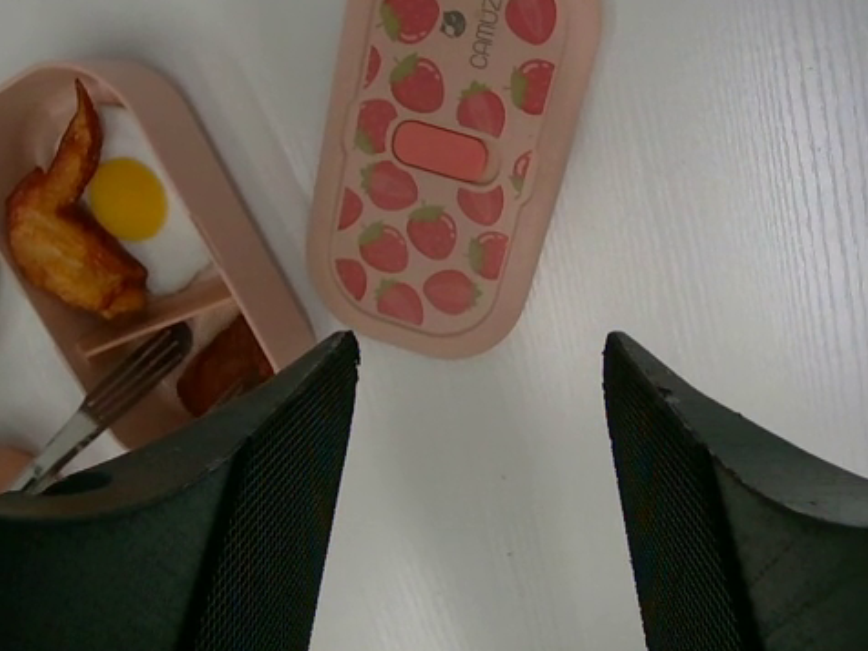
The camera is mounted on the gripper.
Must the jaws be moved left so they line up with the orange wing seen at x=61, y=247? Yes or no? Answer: Yes.
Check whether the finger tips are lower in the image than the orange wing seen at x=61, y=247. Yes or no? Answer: Yes.
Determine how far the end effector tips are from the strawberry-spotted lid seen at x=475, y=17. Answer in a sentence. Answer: The gap is 17.1 cm.
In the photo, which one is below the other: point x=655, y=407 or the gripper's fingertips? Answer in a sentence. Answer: Point x=655, y=407 appears below the gripper's fingertips in the photo.
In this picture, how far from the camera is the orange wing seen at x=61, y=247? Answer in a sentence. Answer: The depth is 32.4 cm.
